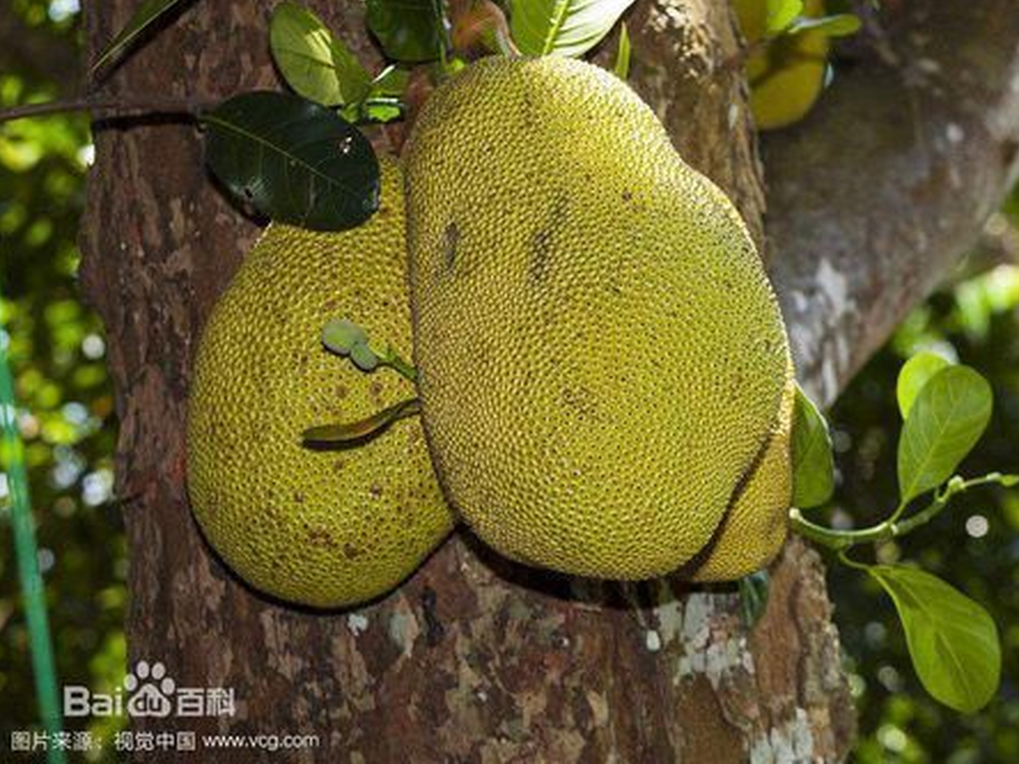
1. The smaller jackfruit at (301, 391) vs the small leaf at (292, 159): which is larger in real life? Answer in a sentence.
Comparing the small leaf at (292, 159) with the smaller jackfruit at (301, 391) by longest dimension, the larger is the smaller jackfruit.
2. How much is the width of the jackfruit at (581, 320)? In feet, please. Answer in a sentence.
In reality, the jackfruit at (581, 320) is 0.7 ft wide.
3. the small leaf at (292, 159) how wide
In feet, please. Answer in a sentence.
The small leaf at (292, 159) is approximately 0.3 ft in width.
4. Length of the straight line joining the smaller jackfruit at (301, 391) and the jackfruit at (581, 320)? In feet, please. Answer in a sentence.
The segment joining the smaller jackfruit at (301, 391) and the jackfruit at (581, 320) has a length of 0.7 ft.
